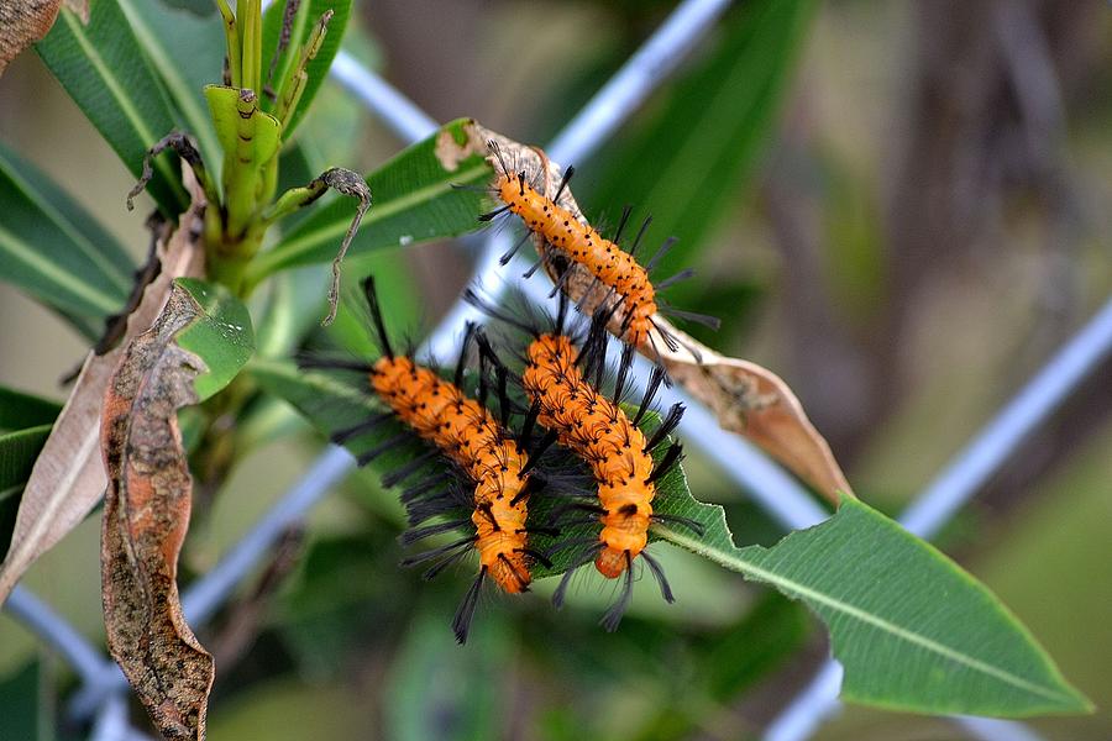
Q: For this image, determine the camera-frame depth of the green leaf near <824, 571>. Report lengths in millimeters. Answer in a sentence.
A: The distance between the camera and the green leaf near <824, 571> comes out to 224 mm.
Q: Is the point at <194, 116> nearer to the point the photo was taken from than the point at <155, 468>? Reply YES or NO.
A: NO
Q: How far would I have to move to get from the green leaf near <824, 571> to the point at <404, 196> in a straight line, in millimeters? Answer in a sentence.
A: The 3D distance between the green leaf near <824, 571> and the point at <404, 196> comes to 85 mm.
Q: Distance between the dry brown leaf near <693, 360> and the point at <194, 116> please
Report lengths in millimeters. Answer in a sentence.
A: Going straight from the dry brown leaf near <693, 360> to the point at <194, 116> covers 92 mm.
